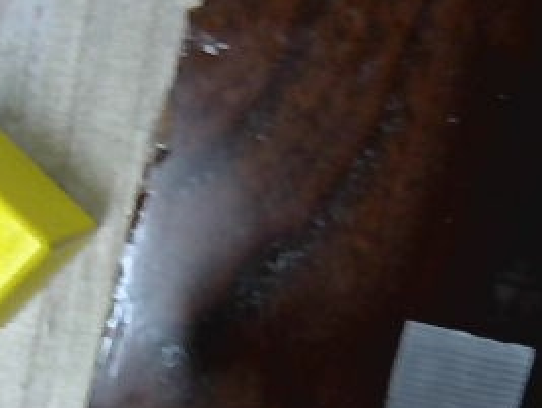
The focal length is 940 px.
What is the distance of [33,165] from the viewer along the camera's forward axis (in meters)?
0.302

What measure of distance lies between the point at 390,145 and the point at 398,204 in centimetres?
1.4

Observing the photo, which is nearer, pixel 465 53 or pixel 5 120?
pixel 465 53

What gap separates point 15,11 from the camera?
30.3 cm

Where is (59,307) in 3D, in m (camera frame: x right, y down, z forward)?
(-0.069, 0.034, 0.313)

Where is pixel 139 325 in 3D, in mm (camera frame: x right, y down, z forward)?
(-31, 29, 223)

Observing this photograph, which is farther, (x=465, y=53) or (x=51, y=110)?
(x=51, y=110)

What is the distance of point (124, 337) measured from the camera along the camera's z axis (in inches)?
8.80

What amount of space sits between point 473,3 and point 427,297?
0.068 m

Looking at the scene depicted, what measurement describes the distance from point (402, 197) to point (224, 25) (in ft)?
0.183

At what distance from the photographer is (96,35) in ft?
0.992

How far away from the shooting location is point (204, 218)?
220mm

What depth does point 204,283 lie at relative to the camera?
22.1 cm

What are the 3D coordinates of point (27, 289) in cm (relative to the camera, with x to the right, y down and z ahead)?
(-7.0, 2.5, 27.6)

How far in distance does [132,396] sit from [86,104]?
4.47 inches

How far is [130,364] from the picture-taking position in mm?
224

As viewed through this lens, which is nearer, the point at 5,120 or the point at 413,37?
the point at 413,37

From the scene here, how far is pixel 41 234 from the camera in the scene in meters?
0.260

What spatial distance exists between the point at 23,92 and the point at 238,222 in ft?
0.385

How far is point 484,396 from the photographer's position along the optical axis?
220 millimetres

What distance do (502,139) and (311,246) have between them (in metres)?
0.050
